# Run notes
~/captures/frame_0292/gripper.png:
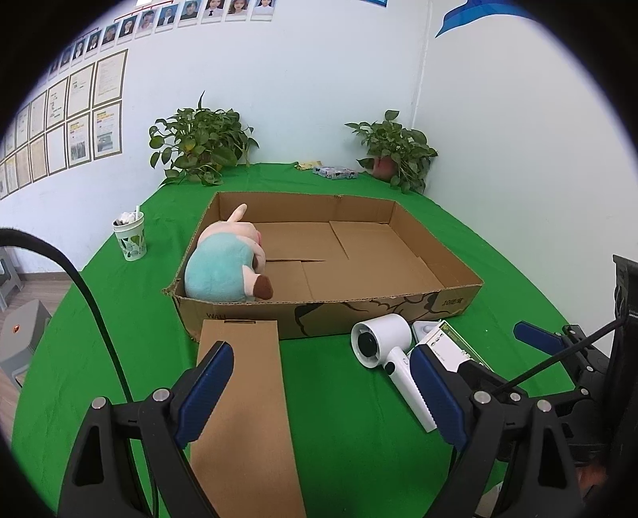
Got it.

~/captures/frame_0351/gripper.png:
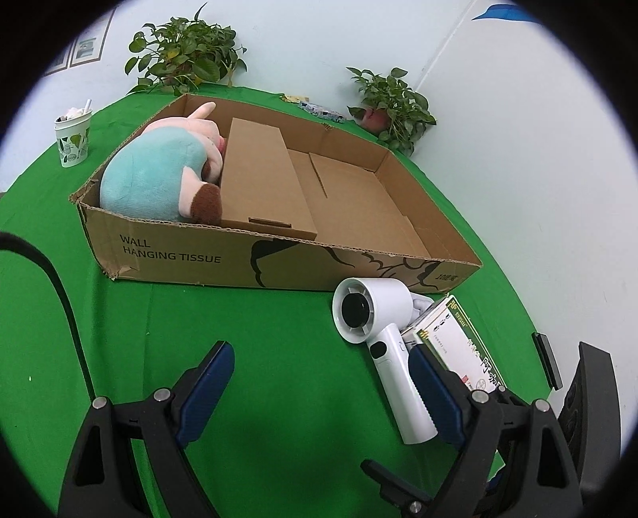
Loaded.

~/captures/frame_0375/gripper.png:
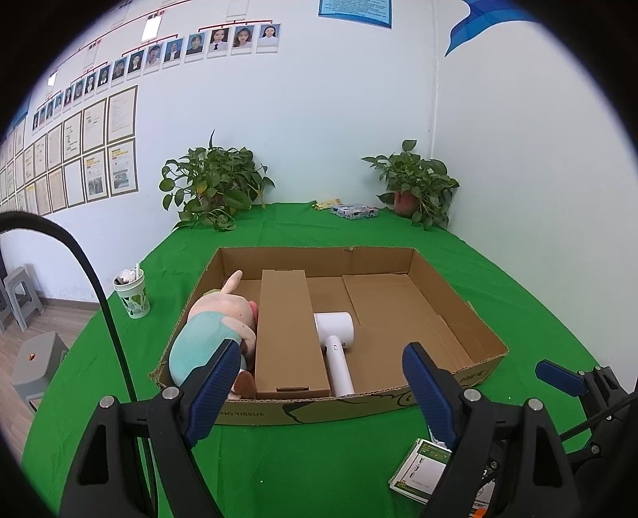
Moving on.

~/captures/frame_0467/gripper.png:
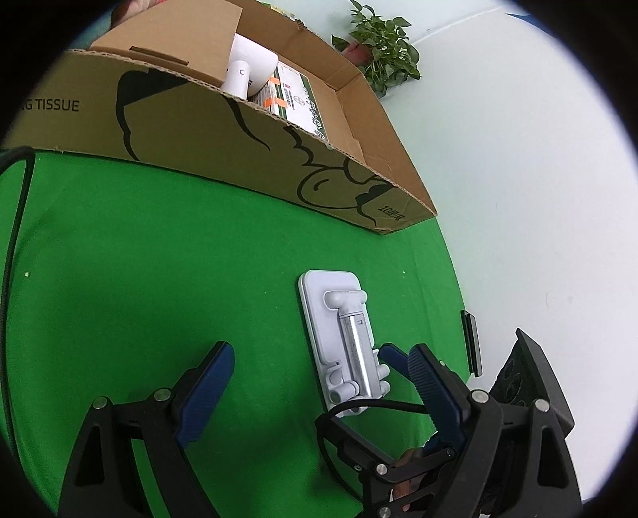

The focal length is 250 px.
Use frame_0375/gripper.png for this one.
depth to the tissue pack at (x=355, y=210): 1034 millimetres
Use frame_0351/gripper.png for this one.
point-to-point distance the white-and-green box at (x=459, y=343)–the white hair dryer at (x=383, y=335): 72 millimetres
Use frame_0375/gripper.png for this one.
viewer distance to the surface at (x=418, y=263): 540 millimetres
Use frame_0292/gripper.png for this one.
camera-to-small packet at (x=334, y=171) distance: 1014 millimetres
